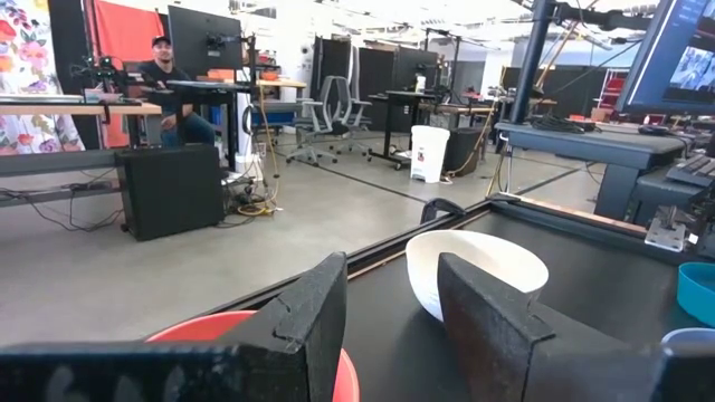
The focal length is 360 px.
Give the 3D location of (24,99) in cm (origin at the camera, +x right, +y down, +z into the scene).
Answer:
(-209.2, -65.5, 222.6)

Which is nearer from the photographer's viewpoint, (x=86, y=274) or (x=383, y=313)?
(x=383, y=313)

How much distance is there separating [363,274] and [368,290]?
0.044m

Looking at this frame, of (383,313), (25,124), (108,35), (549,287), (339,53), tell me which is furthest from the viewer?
(339,53)

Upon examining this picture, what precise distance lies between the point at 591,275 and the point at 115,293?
7.894 feet

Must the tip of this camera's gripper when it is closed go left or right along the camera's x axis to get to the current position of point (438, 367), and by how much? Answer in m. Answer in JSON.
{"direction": "right", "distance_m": 0.064}

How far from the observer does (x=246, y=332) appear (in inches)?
2.41

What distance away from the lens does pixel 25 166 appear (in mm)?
2394

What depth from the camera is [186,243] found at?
2.766m

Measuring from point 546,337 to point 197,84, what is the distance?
366.3cm

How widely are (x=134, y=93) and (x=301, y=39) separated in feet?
10.267

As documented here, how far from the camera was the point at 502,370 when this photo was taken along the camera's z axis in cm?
6.8

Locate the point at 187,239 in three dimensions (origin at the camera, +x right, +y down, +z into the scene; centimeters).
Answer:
(-136.3, 26.9, 283.1)

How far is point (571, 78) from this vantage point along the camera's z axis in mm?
4366

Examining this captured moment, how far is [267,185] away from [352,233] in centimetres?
144.2

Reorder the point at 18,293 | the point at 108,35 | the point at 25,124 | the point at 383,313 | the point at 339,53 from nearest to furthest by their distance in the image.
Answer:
the point at 383,313
the point at 18,293
the point at 25,124
the point at 108,35
the point at 339,53

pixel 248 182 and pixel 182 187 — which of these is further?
pixel 248 182

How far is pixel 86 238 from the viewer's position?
2743 millimetres

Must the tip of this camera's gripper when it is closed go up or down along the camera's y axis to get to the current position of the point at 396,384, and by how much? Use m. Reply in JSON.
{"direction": "down", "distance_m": 0.141}

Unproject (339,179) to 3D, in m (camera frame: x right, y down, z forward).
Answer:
(-0.282, -0.340, 4.741)

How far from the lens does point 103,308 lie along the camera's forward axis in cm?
195.9

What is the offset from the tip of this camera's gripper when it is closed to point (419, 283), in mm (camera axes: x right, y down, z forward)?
(51, 62, 267)

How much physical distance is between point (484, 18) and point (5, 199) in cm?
568.5

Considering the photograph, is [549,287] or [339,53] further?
[339,53]

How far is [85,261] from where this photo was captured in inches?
94.81

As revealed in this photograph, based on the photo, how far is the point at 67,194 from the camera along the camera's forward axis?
111.03 inches

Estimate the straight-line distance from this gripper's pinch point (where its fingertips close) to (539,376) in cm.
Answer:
5.7
